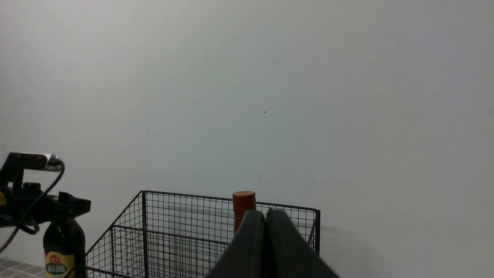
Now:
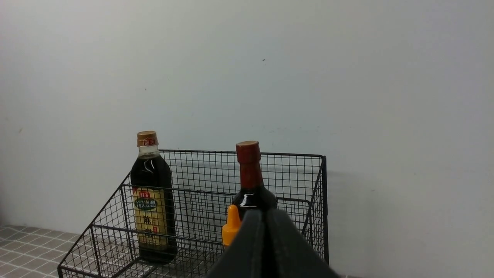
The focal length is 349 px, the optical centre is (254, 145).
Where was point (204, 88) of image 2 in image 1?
[205, 134]
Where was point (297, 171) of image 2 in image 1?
hidden
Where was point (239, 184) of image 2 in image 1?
[231, 232]
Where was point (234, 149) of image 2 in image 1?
[229, 196]
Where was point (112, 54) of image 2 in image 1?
[119, 95]
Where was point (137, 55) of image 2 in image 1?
[143, 98]
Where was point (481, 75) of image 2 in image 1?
[472, 143]
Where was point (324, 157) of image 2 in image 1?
[318, 211]
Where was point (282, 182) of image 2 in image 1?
hidden
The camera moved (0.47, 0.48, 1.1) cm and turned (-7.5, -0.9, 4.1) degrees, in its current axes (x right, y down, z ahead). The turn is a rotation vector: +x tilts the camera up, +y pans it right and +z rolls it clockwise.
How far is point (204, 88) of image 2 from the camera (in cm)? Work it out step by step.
Same point in image 1: (205, 134)
Lens distortion: small
Without the rotation = (205, 134) rotated by (7.5, 0.9, -4.1) degrees = (208, 91)
Parallax in x = 208 - 204 = 4 px, too small to triangulate
Depth by eye: about 65.7 cm
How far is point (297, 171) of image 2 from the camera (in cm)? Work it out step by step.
Same point in image 1: hidden, so can't triangulate
Depth by eye: about 62.9 cm
